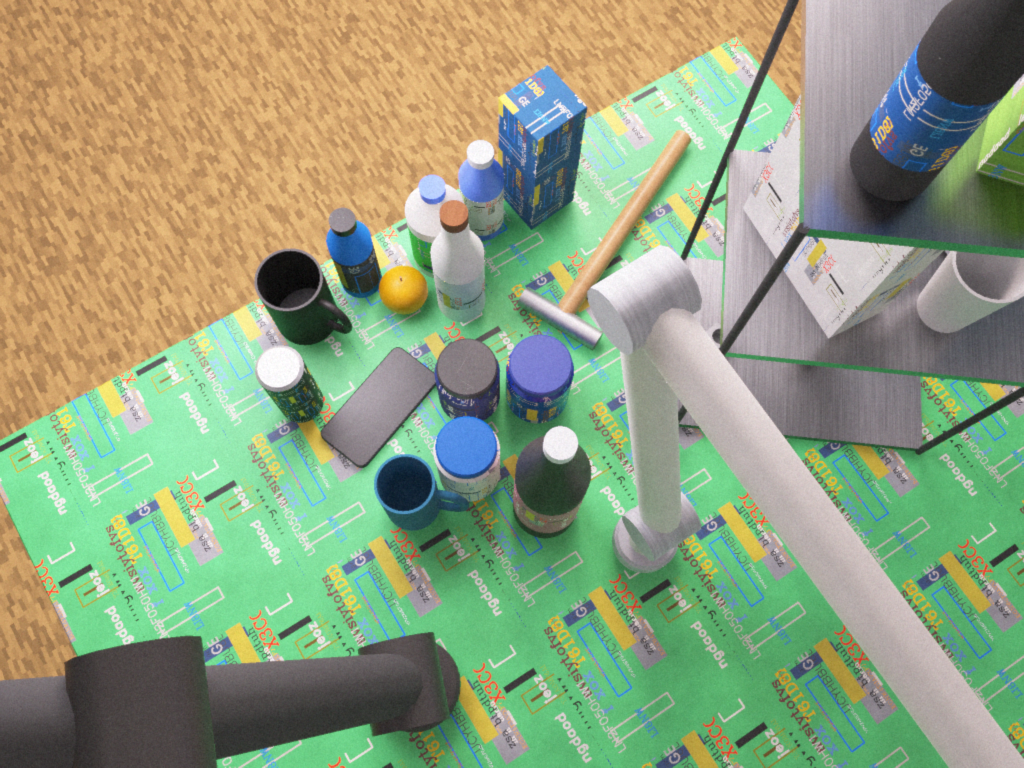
How much is the distance from the bottle located at (458, 265) to the hammer located at (604, 253)?
=> Estimated: 0.232 m.
How much is the distance from pixel (274, 629) to the jar located at (467, 458)?
=> Estimated: 0.305 m.
How much is the distance from pixel (134, 583) to pixel (683, 134)?
=> Estimated: 0.877 m.
How much is the distance from pixel (309, 608) to pixel (949, 153)?
=> Estimated: 0.807 m.
How much is the distance from pixel (470, 194) to pixel (855, 444)?
=> Estimated: 0.551 m.
